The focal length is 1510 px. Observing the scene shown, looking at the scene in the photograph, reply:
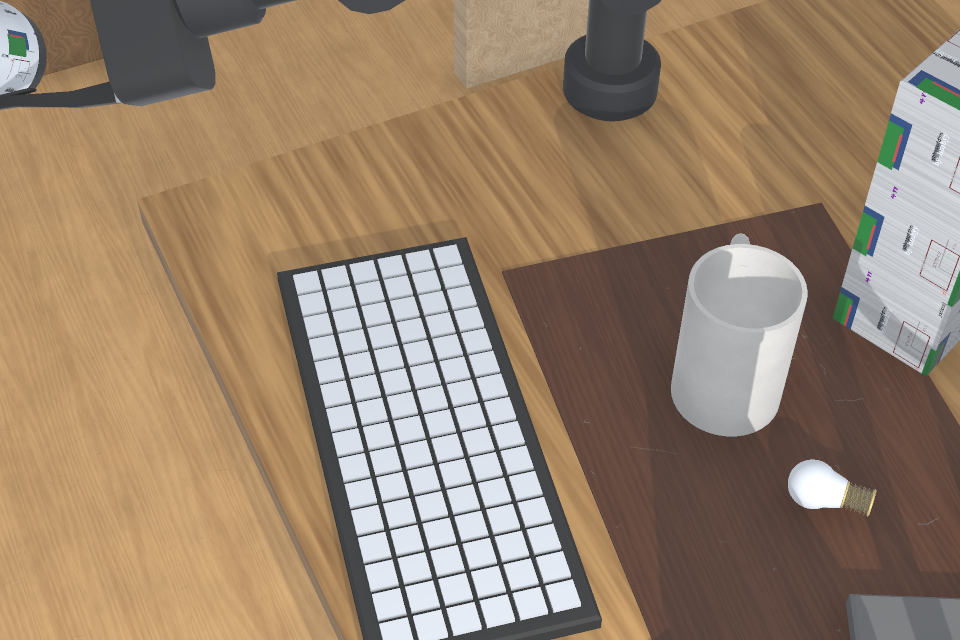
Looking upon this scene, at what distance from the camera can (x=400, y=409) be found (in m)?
0.921

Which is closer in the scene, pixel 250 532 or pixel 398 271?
pixel 398 271

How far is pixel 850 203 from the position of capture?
106.2 cm

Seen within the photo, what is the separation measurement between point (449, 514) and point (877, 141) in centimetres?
45.5

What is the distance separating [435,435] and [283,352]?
0.416 ft

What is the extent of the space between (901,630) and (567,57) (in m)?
0.493

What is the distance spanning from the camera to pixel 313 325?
0.964 meters

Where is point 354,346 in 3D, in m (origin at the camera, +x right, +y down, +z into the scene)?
(-0.079, 0.017, 0.953)

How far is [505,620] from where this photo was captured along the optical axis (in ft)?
2.715

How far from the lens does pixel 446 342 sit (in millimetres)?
955

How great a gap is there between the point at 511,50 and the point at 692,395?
133.5 cm

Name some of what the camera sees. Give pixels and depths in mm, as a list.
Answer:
- bulb (826, 488): 874 mm

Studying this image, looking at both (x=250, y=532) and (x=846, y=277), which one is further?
(x=250, y=532)

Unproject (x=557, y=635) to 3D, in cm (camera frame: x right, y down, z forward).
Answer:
(4.3, 17.5, 83.5)

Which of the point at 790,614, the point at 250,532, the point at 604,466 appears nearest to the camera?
the point at 790,614

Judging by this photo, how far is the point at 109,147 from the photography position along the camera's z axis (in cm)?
210.9

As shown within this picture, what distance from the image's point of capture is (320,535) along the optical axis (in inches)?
34.72

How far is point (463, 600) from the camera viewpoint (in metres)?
0.837
